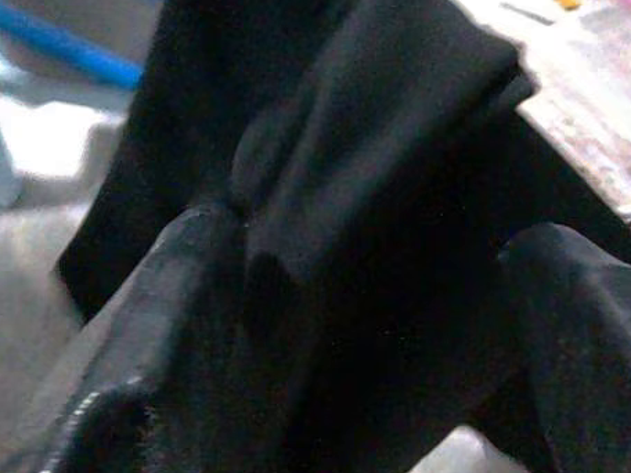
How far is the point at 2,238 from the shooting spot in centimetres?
83.2

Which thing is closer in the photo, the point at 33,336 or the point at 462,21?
the point at 462,21

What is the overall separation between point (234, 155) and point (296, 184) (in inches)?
0.85

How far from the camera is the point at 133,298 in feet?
0.22

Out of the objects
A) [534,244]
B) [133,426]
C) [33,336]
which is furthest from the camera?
[33,336]

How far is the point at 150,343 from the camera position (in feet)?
0.20

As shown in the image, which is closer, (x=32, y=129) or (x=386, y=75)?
(x=386, y=75)

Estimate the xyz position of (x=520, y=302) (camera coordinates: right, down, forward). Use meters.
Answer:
(0.034, 0.011, 0.092)

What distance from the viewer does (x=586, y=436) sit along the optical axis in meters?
0.07

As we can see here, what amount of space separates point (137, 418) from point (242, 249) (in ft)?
0.12

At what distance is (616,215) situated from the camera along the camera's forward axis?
0.368ft

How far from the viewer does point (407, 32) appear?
9.8 centimetres

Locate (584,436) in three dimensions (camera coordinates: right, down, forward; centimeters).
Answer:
(3.5, 2.6, 7.2)

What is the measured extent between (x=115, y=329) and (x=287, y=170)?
50mm

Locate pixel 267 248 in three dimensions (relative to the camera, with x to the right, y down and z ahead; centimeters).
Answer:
(-0.9, 0.2, 10.5)

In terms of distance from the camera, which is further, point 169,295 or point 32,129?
point 32,129

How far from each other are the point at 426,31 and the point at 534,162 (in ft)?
0.10

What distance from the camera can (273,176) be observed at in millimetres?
107

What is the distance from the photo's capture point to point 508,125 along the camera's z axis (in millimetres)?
100

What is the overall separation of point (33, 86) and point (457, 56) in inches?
25.92

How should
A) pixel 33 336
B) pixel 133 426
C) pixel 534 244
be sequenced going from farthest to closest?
1. pixel 33 336
2. pixel 534 244
3. pixel 133 426

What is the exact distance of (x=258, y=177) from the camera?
11.0 cm
